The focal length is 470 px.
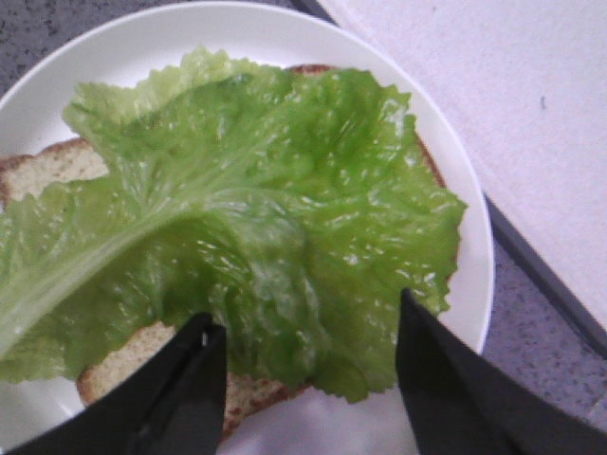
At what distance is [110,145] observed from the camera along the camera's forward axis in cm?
14.7

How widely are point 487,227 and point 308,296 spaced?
8.1 cm

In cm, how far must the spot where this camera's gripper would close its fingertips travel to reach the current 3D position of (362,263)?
3.3

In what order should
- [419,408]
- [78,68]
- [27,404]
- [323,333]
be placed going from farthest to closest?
[78,68] > [27,404] > [323,333] > [419,408]

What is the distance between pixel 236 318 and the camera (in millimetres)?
145

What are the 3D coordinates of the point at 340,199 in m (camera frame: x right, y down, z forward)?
(0.012, -0.005, 0.146)

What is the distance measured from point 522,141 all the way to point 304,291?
5.13 inches

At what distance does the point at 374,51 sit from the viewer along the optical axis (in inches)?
7.30

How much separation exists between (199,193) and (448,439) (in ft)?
0.305

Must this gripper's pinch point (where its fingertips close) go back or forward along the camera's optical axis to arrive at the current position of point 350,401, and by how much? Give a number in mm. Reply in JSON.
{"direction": "forward", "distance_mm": 20}

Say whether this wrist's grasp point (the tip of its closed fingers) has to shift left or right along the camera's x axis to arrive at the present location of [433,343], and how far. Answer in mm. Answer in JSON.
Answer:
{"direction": "right", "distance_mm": 23}

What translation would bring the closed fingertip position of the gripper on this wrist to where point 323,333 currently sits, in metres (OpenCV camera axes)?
(0.003, 0.000, 0.013)

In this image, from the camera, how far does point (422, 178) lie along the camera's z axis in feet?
0.510

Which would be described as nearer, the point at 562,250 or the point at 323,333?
the point at 323,333

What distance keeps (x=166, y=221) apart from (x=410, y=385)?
3.14 inches

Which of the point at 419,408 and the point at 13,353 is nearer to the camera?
the point at 419,408

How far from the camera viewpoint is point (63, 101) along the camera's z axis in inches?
6.89

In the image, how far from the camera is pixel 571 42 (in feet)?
0.726

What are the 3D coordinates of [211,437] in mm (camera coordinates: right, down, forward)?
(-19, 48, 102)

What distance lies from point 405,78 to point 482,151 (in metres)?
0.047

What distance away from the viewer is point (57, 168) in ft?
0.503

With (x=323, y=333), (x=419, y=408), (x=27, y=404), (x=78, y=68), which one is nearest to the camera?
(x=419, y=408)

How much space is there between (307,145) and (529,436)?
109mm

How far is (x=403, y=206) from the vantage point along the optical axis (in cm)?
14.4

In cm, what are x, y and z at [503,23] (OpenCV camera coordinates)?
(9.4, -9.0, 21.9)

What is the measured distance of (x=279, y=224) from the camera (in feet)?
0.443

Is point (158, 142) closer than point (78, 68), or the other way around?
point (158, 142)
